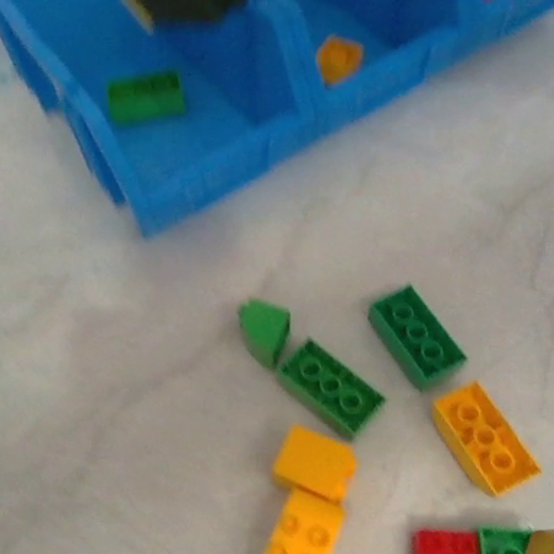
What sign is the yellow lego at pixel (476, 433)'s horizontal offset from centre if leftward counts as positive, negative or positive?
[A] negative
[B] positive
[A]
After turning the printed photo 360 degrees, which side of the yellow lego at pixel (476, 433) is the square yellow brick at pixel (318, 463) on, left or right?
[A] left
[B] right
[A]
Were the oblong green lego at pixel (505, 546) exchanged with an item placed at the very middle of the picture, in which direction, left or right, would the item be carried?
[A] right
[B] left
[A]
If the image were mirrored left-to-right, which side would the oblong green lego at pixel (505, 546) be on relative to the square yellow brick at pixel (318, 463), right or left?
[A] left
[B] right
[A]
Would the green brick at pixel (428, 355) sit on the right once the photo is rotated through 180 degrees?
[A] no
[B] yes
[A]
